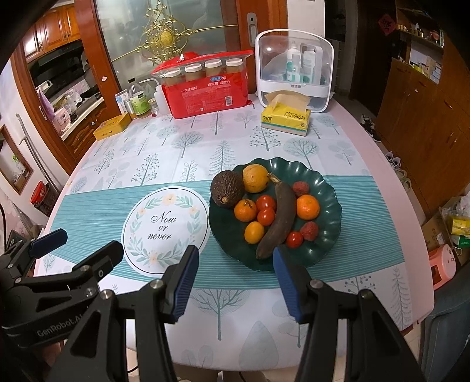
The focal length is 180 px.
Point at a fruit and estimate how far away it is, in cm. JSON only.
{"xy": [255, 174], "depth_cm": 31.8}
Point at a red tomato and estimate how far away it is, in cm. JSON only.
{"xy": [266, 215], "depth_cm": 27.9}
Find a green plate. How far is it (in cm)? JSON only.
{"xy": [227, 230], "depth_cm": 29.9}
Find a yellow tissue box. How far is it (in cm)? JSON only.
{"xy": [116, 125], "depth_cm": 58.9}
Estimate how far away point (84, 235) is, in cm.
33.3
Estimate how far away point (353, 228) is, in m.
0.287
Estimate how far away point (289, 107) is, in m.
0.439
